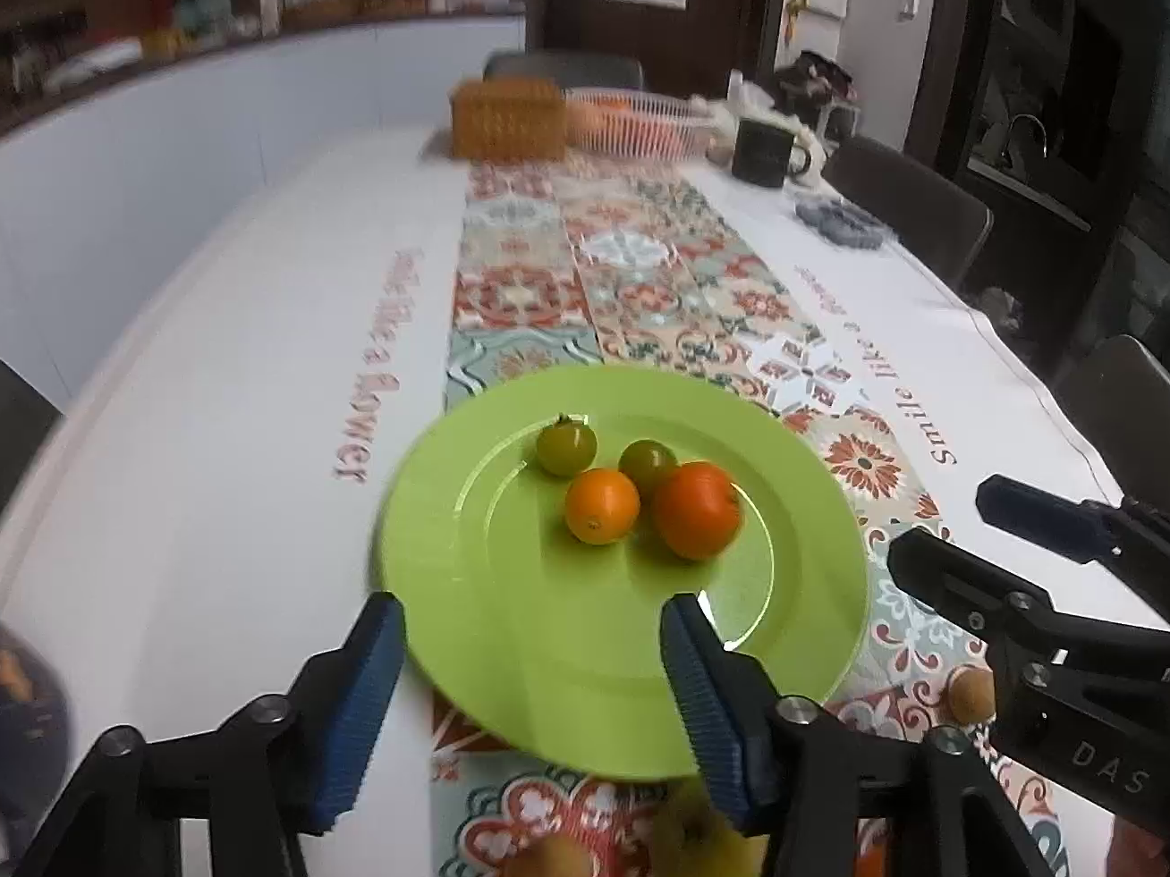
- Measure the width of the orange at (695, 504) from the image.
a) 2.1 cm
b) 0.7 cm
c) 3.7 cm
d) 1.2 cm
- c
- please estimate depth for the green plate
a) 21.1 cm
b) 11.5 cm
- a
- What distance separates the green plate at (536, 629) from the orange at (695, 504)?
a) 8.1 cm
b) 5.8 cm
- a
